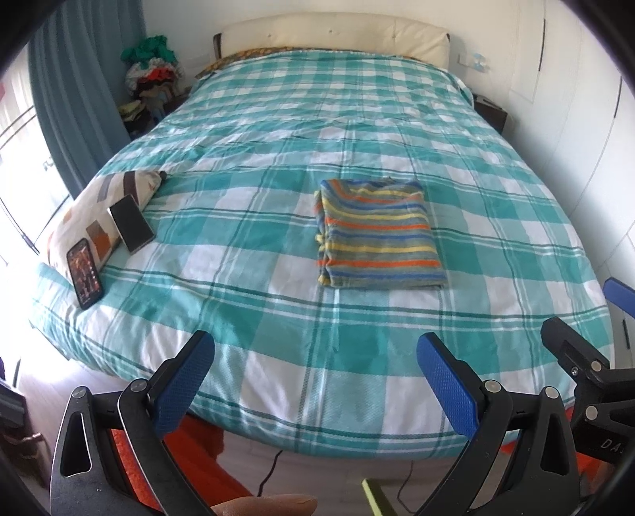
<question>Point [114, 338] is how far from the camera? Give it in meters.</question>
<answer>0.292 meters or so.</answer>
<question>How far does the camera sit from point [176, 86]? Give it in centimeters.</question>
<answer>153.8 centimeters.</answer>
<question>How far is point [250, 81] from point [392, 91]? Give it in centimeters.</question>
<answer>~82.5 centimeters</answer>
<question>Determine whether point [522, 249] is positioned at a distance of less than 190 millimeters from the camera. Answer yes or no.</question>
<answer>No</answer>
